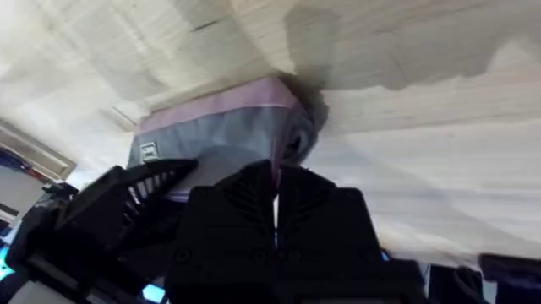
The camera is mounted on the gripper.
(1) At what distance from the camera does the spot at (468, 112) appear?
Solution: The camera is 212 millimetres from the spot at (468, 112).
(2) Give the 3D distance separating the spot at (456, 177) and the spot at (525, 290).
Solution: Straight line: 229 millimetres.
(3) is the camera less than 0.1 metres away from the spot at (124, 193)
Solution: no
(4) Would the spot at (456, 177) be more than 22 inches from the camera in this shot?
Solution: no
